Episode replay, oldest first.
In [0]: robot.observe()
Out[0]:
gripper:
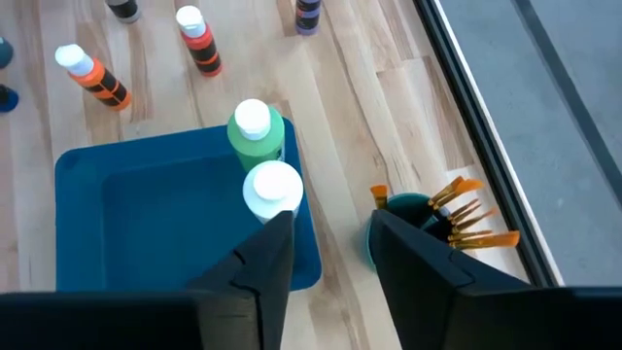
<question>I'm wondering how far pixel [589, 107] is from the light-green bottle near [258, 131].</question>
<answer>about 1.793m</answer>
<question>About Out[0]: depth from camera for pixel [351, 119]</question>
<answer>about 0.430m</answer>
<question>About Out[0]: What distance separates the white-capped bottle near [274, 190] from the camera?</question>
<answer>about 0.234m</answer>
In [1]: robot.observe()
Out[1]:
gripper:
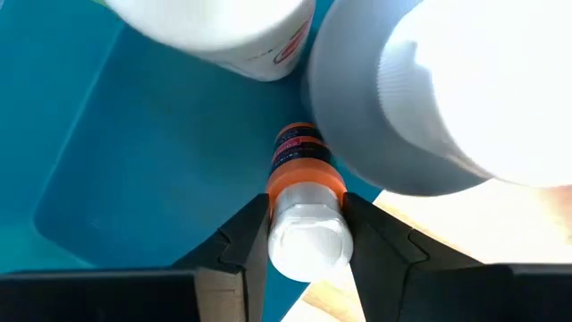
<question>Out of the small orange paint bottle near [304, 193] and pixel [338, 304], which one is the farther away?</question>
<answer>pixel [338, 304]</answer>
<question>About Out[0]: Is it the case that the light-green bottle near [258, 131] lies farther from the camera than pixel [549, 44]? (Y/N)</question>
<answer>N</answer>
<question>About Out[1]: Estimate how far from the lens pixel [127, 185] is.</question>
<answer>about 0.211m</answer>
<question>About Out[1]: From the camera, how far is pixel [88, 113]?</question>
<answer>about 0.201m</answer>
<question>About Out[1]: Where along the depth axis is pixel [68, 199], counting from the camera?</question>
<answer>about 0.216m</answer>
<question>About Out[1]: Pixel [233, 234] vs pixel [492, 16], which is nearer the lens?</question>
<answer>pixel [492, 16]</answer>
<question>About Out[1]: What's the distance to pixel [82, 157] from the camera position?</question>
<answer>about 0.208m</answer>
